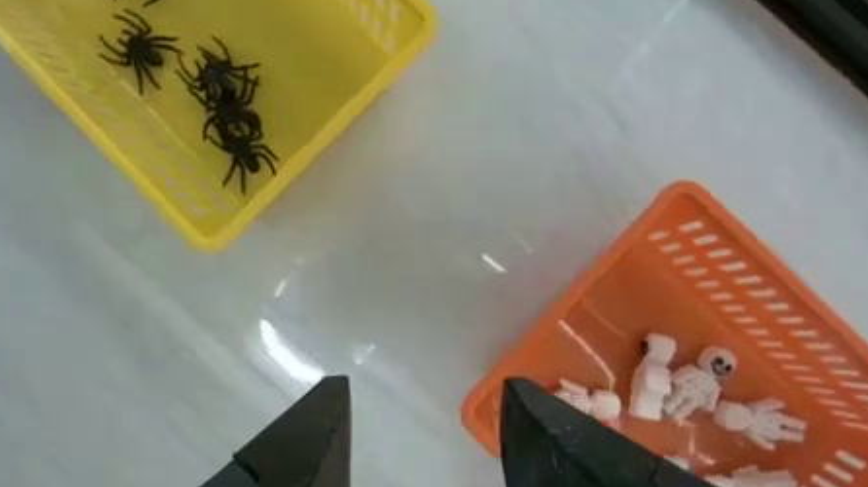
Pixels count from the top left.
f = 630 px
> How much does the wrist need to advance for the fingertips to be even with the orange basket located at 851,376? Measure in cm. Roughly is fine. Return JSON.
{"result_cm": 11}
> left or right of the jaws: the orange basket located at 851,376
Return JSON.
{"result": "right"}
